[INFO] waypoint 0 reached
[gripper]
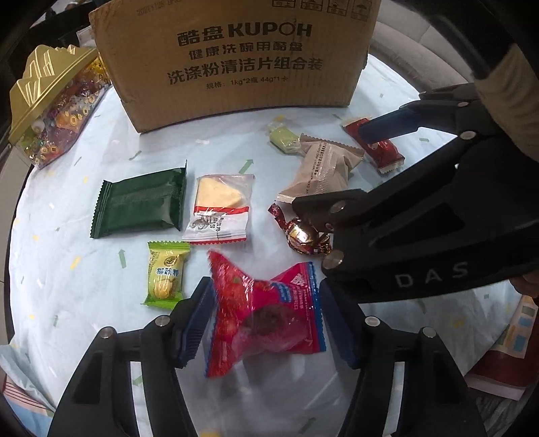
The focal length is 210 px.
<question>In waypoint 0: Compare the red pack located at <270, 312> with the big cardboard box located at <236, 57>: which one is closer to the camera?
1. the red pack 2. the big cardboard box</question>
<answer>1.</answer>
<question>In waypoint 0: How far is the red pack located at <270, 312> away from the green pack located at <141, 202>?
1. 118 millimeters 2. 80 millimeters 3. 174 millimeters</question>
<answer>1.</answer>
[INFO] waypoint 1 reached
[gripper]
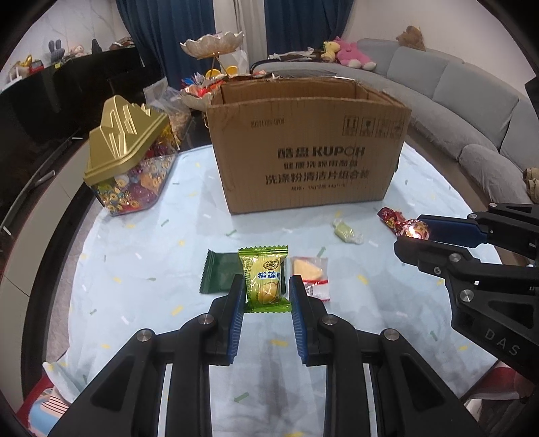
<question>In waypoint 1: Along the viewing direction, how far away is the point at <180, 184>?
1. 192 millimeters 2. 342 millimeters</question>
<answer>2.</answer>
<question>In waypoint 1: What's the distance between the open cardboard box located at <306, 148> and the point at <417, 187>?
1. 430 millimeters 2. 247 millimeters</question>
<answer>2.</answer>
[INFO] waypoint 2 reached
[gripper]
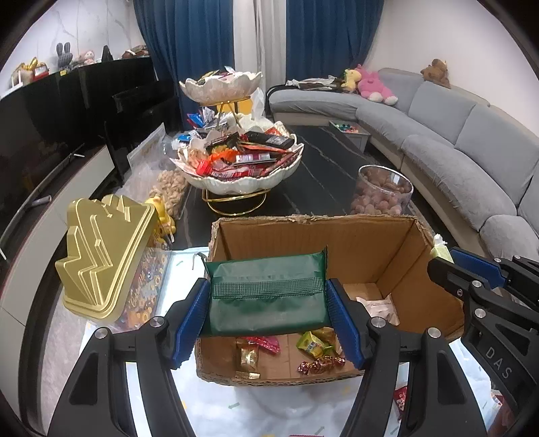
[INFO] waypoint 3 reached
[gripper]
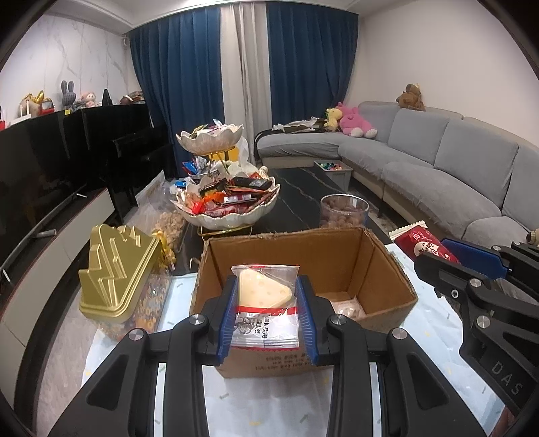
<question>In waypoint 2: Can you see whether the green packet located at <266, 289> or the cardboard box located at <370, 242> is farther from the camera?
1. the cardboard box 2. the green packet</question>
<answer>1.</answer>
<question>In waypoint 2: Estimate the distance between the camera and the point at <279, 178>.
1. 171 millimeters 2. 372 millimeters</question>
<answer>2.</answer>
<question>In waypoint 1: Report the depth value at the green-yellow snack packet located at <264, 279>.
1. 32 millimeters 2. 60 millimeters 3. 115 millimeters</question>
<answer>3.</answer>
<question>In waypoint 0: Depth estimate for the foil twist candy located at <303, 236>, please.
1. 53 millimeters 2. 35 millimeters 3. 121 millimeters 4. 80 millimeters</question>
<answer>3.</answer>
